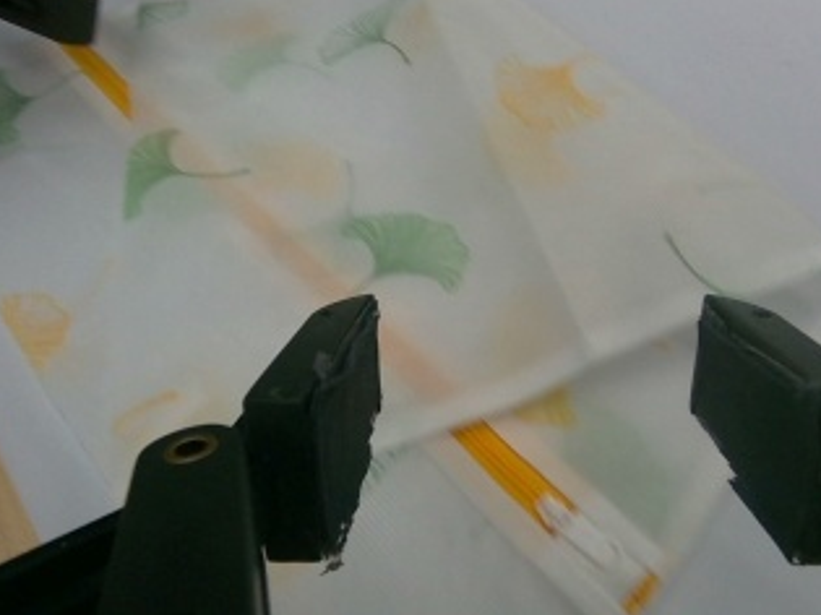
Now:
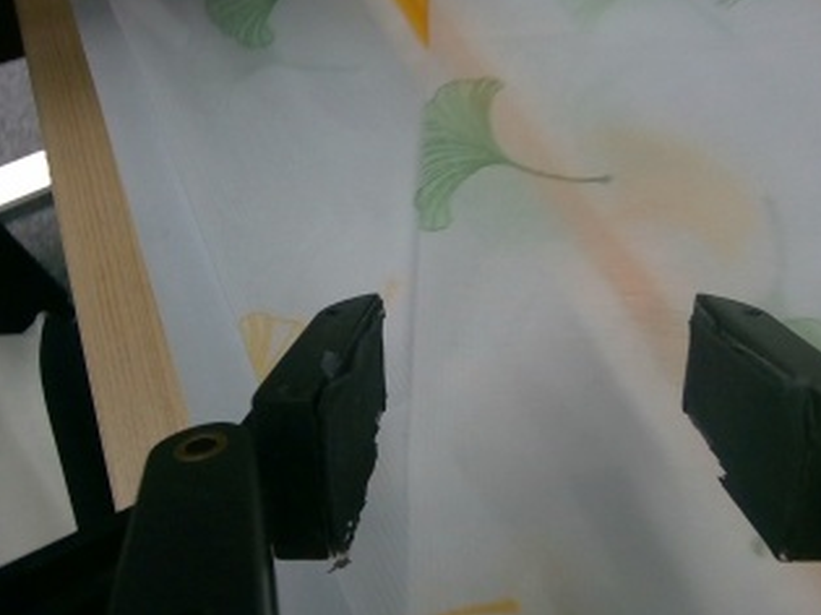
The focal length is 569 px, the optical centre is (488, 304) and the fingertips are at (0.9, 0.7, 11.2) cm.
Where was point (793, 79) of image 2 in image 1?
[366, 97]
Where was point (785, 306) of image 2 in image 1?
[352, 213]
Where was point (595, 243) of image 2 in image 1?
[239, 207]
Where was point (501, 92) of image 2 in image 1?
[179, 135]
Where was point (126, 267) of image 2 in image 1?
out of view
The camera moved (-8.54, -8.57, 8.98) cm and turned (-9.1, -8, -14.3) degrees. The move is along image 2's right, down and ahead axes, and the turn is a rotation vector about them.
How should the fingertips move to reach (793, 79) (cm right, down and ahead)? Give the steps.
Match in image 1: (366, 97)
Lens distortion: small
With the camera's turn undone = (366, 97) rotated by (9.1, 8, 14.3) degrees = (510, -24)
Shift in x = 510 - 793 = -283 px
Pixels from centre = 510 - 488 = 22 px
Depth = (focal length * move right - pixels from centre * move ahead) / shift = (569 * (-8.54) - 22 * 8.98) / (-283) = (-4859.26 - 197.56) / (-283) = -5056.82 / (-283) = 17.9 cm
Right of the camera: about 9.7 cm
Down from the camera: about -7.2 cm
Offset = (right, down, depth) - fingertips = (9.7, -7.2, 17.9) - (0.9, 0.7, 11.2) = (8.8, -7.9, 6.7) cm
Between the fingers? no
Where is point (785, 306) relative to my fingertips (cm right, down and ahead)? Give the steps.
Match in image 1: (352, 213)
Lens distortion: small
With the camera's turn undone = (352, 213) rotated by (9.1, 8, 14.3) degrees = (468, 99)
Shift in x = 468 - 785 = -317 px
Pixels from centre = 468 - 488 = -20 px
Depth = (focal length * move right - pixels from centre * move ahead) / shift = (569 * (-8.54) - (-20) * 8.98) / (-317) = (-4859.26 - (-179.6)) / (-317) = -4679.66 / (-317) = 14.8 cm
Right of the camera = (x - centre x) * depth / focal length = (785 - 488) * 14.8 / 569 = 7.7 cm
Down from the camera = (y - centre y) * depth / focal length = (306 - 304) * 14.8 / 569 = 0.1 cm
Offset = (right, down, depth) - fingertips = (7.7, 0.1, 14.8) - (0.9, 0.7, 11.2) = (6.8, -0.6, 3.6) cm
Between the fingers? no
